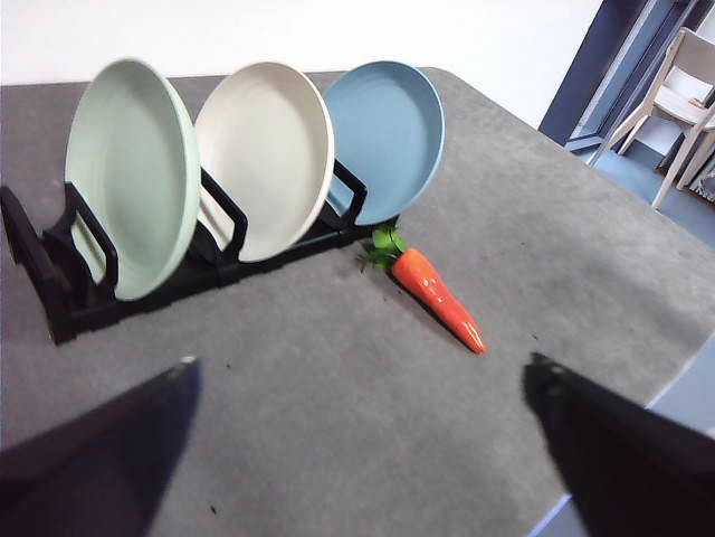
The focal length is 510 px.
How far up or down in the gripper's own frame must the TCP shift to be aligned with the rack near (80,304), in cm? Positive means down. 11
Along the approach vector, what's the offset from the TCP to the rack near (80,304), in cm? 28
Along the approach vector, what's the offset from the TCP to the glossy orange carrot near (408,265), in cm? 41
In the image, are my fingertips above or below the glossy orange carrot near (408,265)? below
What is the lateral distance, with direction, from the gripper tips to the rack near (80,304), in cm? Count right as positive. -24
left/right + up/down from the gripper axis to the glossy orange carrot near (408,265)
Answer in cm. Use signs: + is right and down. [5, 12]
